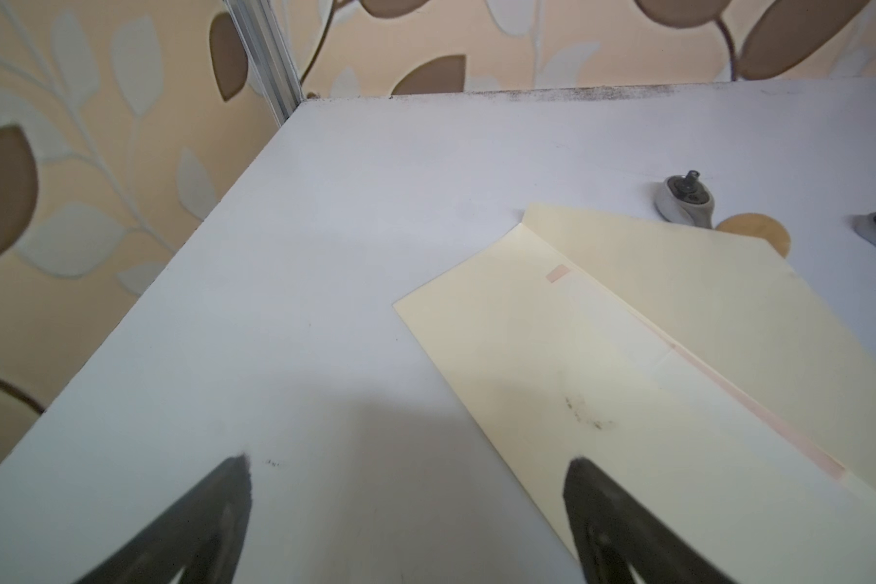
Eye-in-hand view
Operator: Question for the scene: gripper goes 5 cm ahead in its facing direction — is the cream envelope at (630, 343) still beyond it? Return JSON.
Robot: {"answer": true}
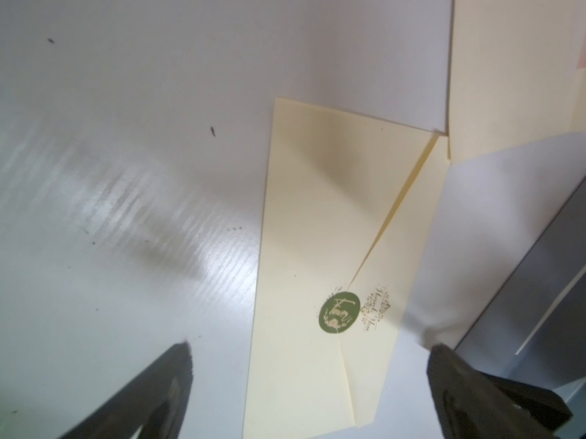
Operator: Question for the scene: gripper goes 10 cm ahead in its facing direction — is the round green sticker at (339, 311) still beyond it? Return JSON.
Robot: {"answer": false}
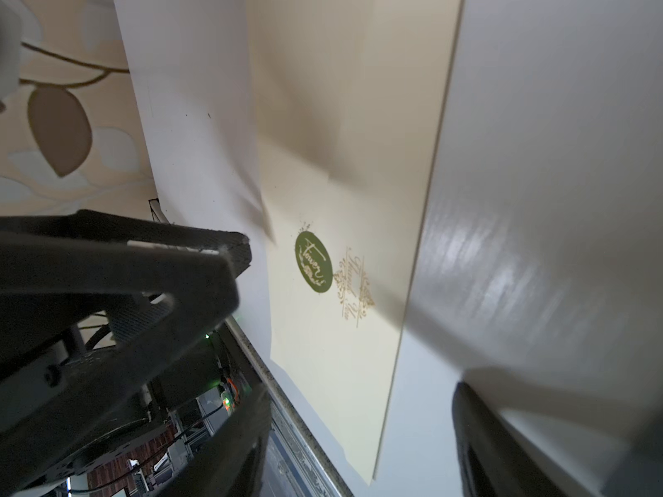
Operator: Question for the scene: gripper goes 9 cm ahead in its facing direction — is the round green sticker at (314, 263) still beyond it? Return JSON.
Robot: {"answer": false}
